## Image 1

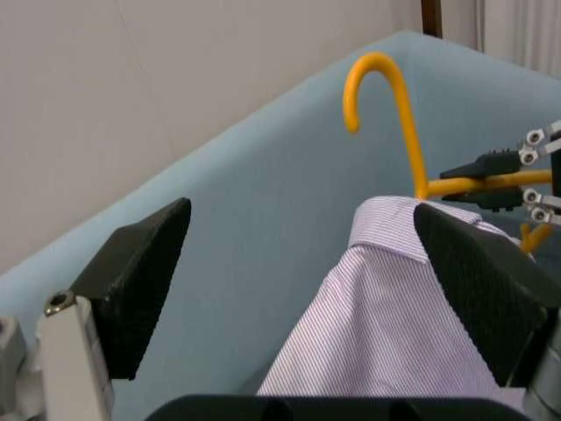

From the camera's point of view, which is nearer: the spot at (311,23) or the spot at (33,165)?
The spot at (33,165).
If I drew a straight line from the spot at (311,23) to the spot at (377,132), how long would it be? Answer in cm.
26.0 cm.
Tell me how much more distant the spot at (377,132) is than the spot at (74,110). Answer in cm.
19.1 cm.
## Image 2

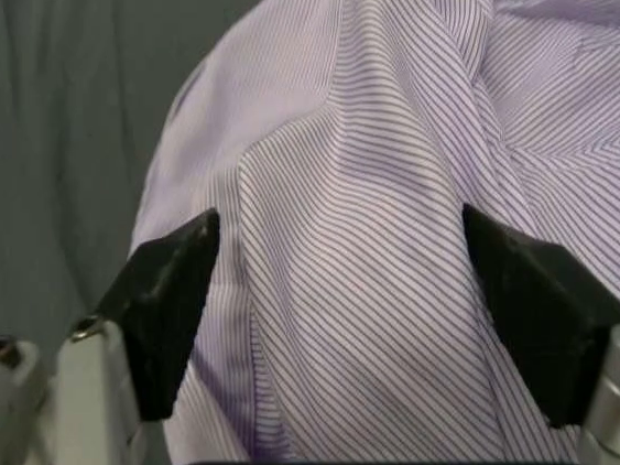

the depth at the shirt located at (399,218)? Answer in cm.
14.1 cm.
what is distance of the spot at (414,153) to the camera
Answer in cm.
14.3 cm.
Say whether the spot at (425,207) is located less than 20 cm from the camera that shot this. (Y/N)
Y.
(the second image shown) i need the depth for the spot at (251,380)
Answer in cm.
15.0 cm.
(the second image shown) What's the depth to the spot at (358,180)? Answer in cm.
15.2 cm.
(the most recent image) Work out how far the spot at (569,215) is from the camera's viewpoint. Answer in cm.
14.4 cm.
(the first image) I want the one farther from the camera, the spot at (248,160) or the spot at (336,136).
The spot at (336,136).
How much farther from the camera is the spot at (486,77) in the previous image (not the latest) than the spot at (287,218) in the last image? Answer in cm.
43.4 cm.
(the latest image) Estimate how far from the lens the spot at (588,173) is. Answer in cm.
14.7 cm.
